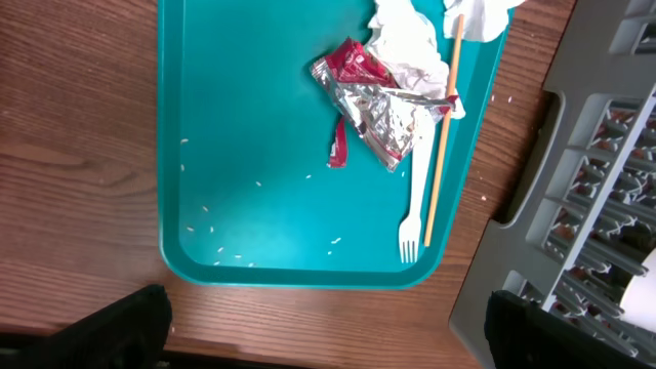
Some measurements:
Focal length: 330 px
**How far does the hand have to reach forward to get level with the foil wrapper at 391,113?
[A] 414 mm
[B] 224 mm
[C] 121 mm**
B

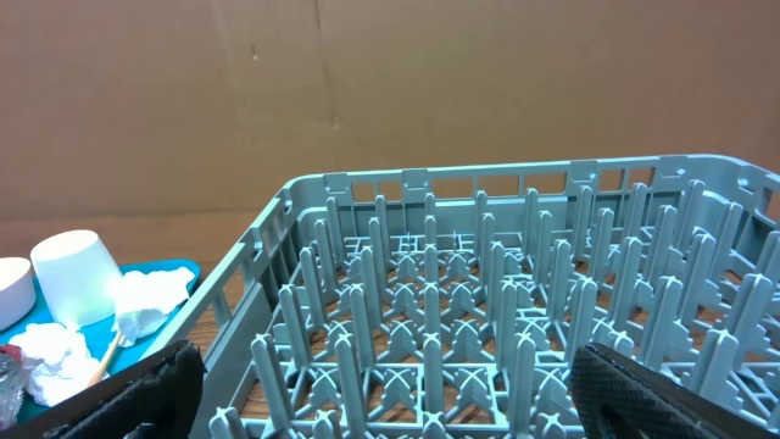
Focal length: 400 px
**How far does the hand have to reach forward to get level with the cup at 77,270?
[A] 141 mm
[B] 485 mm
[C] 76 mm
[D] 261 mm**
D

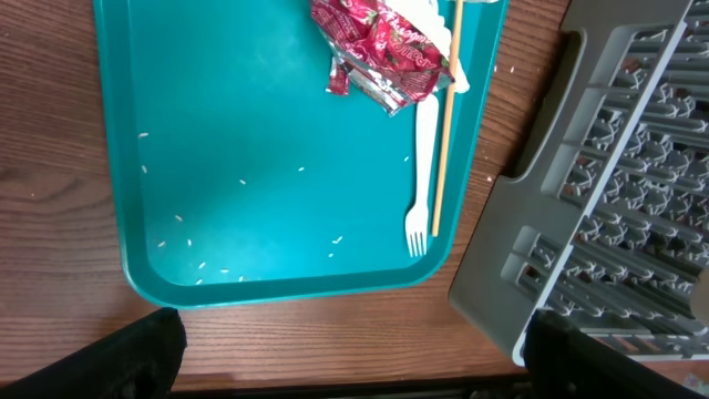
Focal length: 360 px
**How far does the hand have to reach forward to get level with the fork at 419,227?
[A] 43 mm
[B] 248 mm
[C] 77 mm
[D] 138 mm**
B

